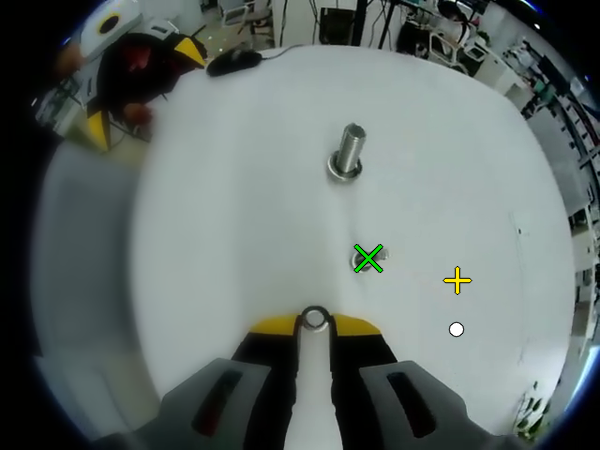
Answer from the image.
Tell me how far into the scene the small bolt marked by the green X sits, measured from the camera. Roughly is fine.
0.14m
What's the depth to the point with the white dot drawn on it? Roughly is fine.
0.16m
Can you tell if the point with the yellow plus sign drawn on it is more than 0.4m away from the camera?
no
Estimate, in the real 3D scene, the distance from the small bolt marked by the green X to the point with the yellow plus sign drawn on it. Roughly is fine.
0.13m
